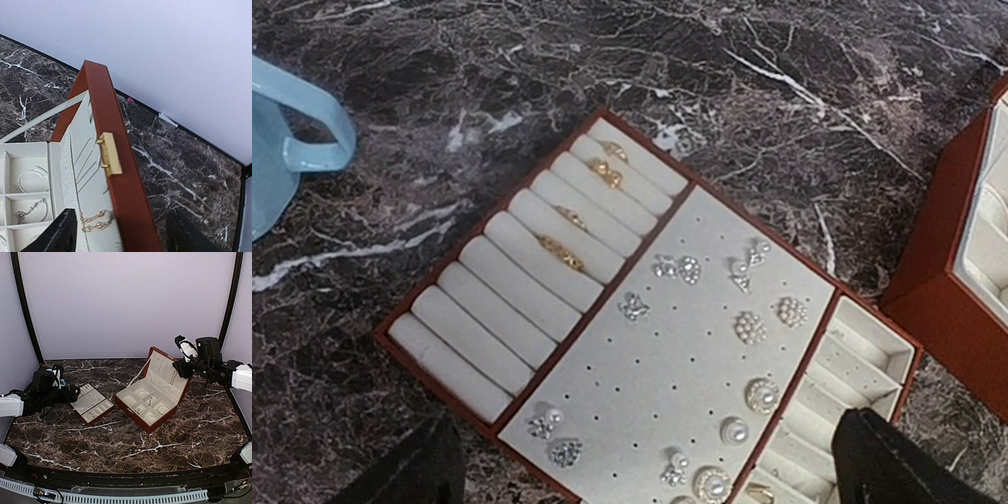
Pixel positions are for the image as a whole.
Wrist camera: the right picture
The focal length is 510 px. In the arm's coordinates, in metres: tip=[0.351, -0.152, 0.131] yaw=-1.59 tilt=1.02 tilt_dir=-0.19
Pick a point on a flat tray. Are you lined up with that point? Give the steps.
Flat tray: at (638, 375)
Going straight down, the gripper lands at: (582, 457)
Gap right in the picture: about 0.021 m
Gap up in the picture: about 0.033 m
Picture right, in the arm's axes = (cos(yaw), sin(yaw)) = (cos(-1.59), sin(-1.59)) = (-0.019, -1.000)
Picture up, in the arm's axes = (-sin(yaw), cos(yaw)) = (1.000, -0.019)
Move = gap right * picture right + gap up * picture up = 0.021 * (-0.019, -1.000) + 0.033 * (1.000, -0.019) = (0.033, -0.022) m
Target = tip + move = (0.351, -0.152) + (0.033, -0.022) = (0.384, -0.174) m
Length of the move = sqrt(0.033^2 + (-0.022)^2) = 0.040 m
Lined up (within 0.02 m)? 0.040 >= 0.02, so no
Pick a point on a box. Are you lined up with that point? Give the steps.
Box: at (963, 323)
Going straight down, the gripper lands at: (582, 457)
Gap right in the picture: about 0.195 m
Gap up in the picture: about 0.050 m
Picture right, in the arm's axes = (cos(yaw), sin(yaw)) = (cos(-1.59), sin(-1.59)) = (-0.019, -1.000)
Picture up, in the arm's axes = (-sin(yaw), cos(yaw)) = (1.000, -0.019)
Move = gap right * picture right + gap up * picture up = 0.195 * (-0.019, -1.000) + 0.050 * (1.000, -0.019) = (0.046, -0.196) m
Target = tip + move = (0.351, -0.152) + (0.046, -0.196) = (0.397, -0.348) m
Length of the move = sqrt(0.046^2 + (-0.196)^2) = 0.201 m
Lined up (within 0.02 m)? 0.201 >= 0.02, so no
